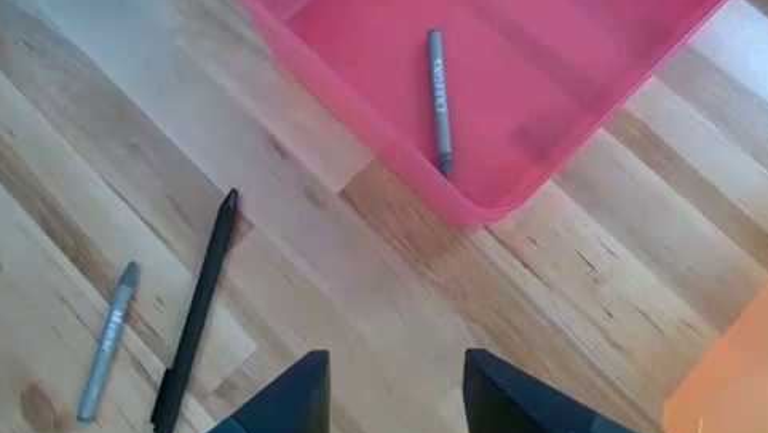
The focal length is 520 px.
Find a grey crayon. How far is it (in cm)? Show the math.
Pixel: (130, 278)
Edge pixels: (84, 422), (133, 262)
Apparent size = √((133 − 84)² + (422 − 262)²) = 167 px
Actual size ≈ 8.9 cm
Distance = focal length × actual size ÷ apparent size = 520 × 8.9 ÷ 167 = 27.7 cm
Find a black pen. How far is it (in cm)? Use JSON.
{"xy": [176, 376], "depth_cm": 27.5}
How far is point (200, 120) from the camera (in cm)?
30.2
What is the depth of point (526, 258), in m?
0.28
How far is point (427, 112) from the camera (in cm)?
29.8
